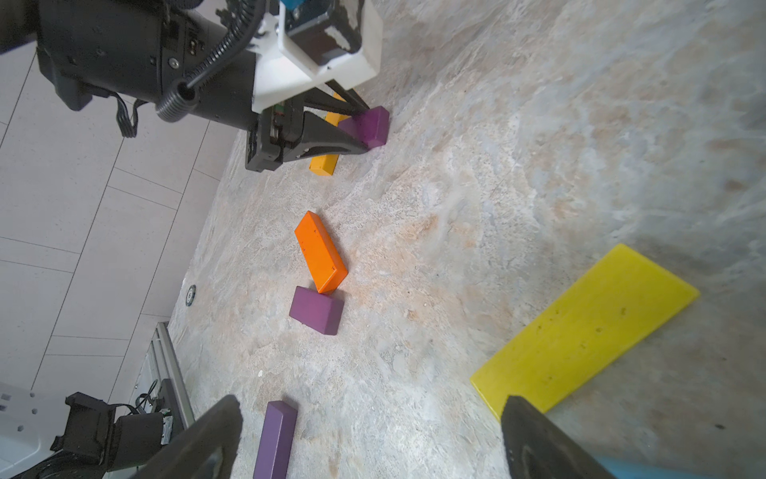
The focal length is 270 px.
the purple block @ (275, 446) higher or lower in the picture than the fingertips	lower
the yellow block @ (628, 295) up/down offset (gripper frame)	1.0 in up
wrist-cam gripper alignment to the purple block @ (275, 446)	3.3 in left / 6.2 in down
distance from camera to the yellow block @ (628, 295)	4.3 in
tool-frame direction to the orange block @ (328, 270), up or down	down
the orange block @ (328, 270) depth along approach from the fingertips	5.9 in
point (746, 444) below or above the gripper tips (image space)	below
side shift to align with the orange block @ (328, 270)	1.6 in left
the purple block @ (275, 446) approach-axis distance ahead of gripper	3.0 in
